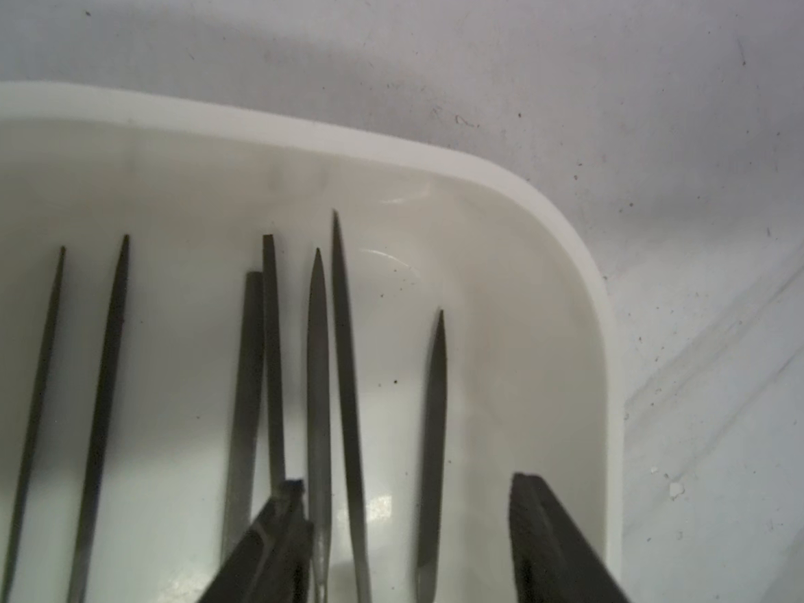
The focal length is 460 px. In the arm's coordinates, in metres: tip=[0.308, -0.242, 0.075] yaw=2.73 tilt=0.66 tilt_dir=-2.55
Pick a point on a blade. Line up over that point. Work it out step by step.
Blade: at (347, 385)
Spot straight below the gripper: (329, 415)
Offset right in the image ≈ 0.006 m
Offset up in the image ≈ 0.008 m
Image right, in the arm's axes = (cos(yaw), sin(yaw)) = (cos(2.73), sin(2.73)) = (-0.916, 0.400)
Image up, in the arm's axes = (-sin(yaw), cos(yaw)) = (-0.400, -0.916)
Move = offset right × image right + offset up × image up = 0.006 × (-0.916, 0.400) + 0.008 × (-0.400, -0.916) = (-0.009, -0.005) m
Target = tip + move = (0.308, -0.242) + (-0.009, -0.005) = (0.299, -0.247) m
Length of the move = √((-0.009)² + (-0.005)²) = 0.010 m
Lined up already (within 0.02 m)? 0.010 < 0.02, so yes
